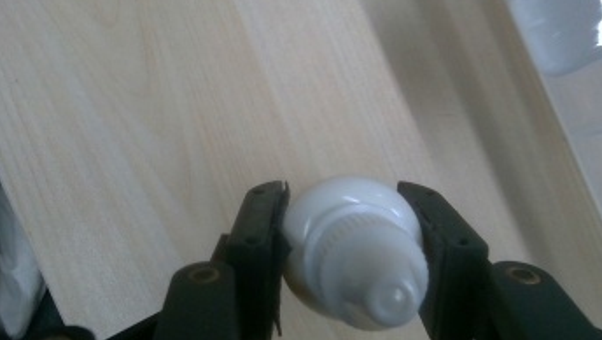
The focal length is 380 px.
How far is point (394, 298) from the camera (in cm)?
6.3
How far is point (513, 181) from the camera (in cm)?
15.9
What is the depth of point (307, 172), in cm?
15.4
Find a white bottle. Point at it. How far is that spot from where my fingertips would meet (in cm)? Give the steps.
Where the fingertips would meet: pixel (333, 207), depth ≈ 11.2 cm
White bottle: pixel (357, 269), depth ≈ 6.7 cm
Ahead = object depth - fingertip depth = 6.7 - 11.2 = -4.5 cm
Right of the fingertips ≈ 0.1 cm
Down from the fingertips ≈ 0.8 cm
Total distance = sqrt(ahead^2 + right^2 + down^2) = sqrt((-4.5)^2 + 0.1^2 + 0.8^2) = 4.6 cm
